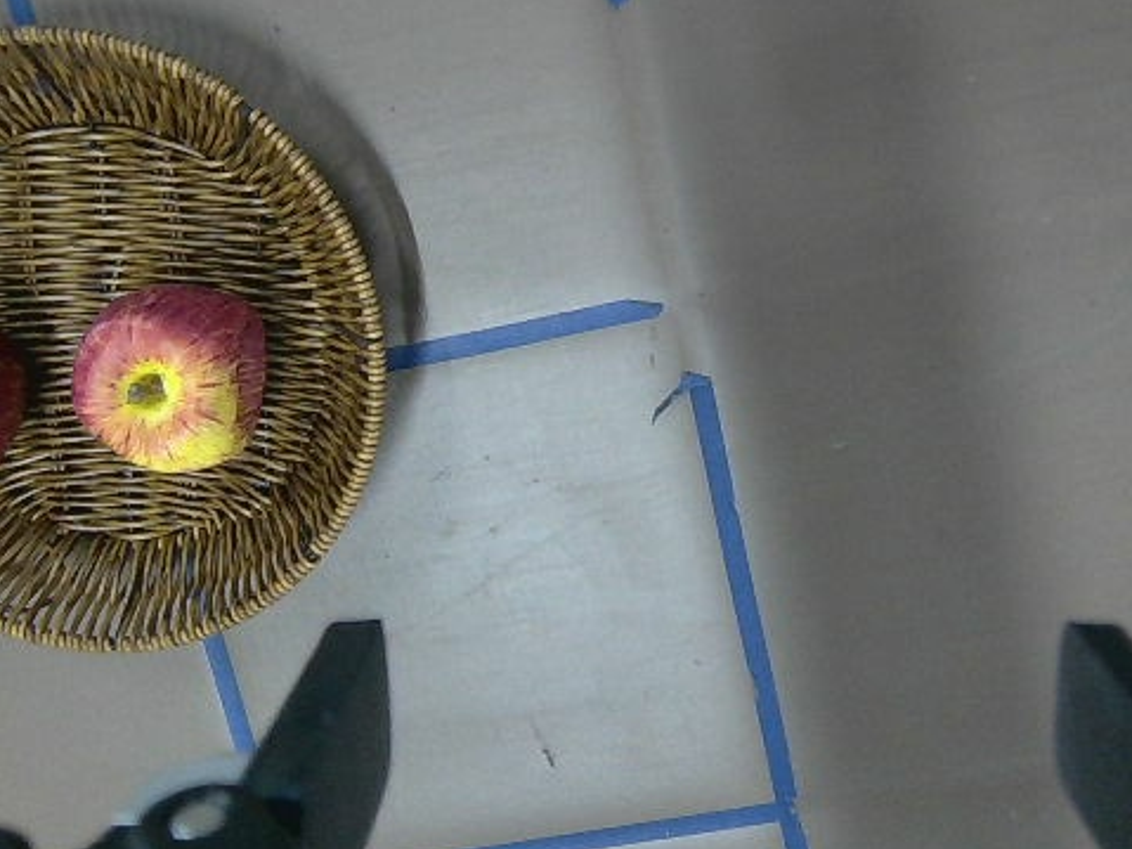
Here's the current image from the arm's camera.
With columns numbered from the right edge, is the column shift that would bring the apple at 168,370 to the centre positive or negative? -> negative
Turning the picture 90 degrees anticlockwise into portrait, which half would hold the basket at 38,173, the bottom or top? -> bottom
